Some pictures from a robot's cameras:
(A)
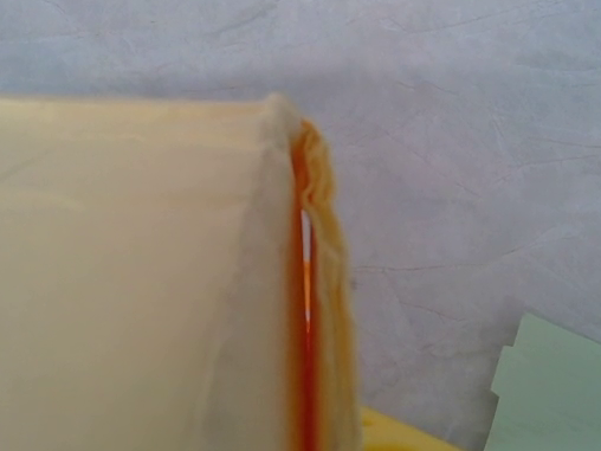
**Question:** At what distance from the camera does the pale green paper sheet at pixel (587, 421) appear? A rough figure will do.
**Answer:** 17 cm.

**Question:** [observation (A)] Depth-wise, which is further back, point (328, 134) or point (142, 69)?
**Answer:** I'd go with point (142, 69).

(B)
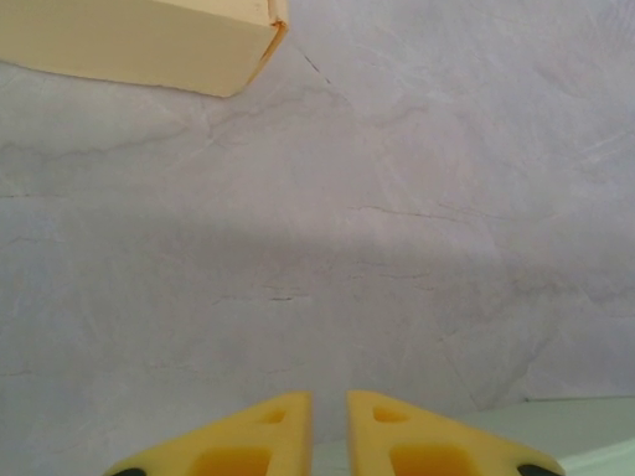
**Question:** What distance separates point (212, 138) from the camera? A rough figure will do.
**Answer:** Maybe 20 cm.

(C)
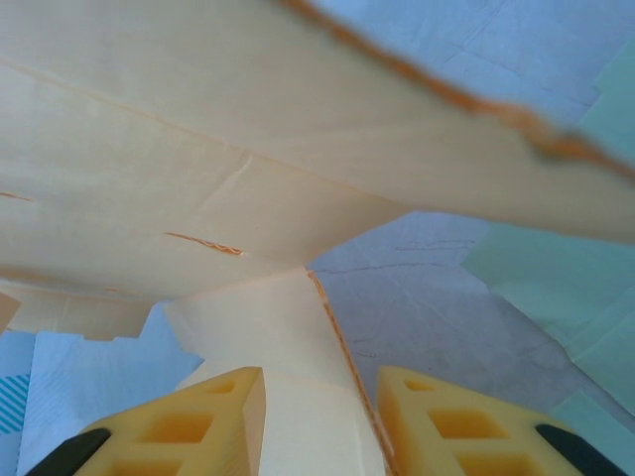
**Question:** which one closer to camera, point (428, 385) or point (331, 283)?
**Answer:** Point (428, 385) is nearer the lens.

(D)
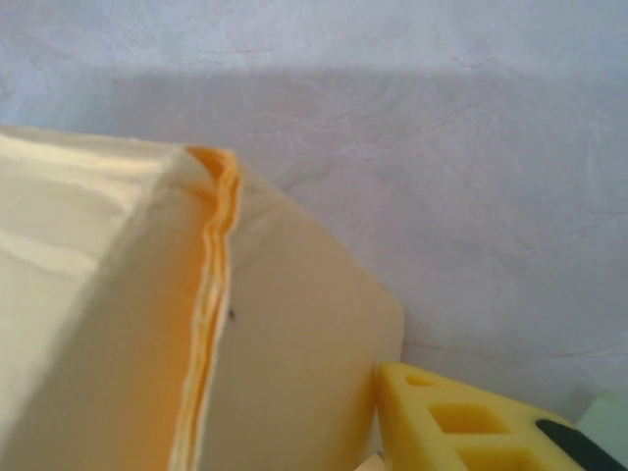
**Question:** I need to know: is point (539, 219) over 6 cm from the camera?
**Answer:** yep

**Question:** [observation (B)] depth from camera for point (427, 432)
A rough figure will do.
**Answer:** 7 cm or so.

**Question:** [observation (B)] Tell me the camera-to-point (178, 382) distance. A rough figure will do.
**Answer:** 17 cm from the camera.

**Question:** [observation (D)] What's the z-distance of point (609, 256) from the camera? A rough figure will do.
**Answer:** Looks like 11 cm.

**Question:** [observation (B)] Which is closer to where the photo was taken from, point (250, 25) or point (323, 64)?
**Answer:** Pretty sure it's point (250, 25).

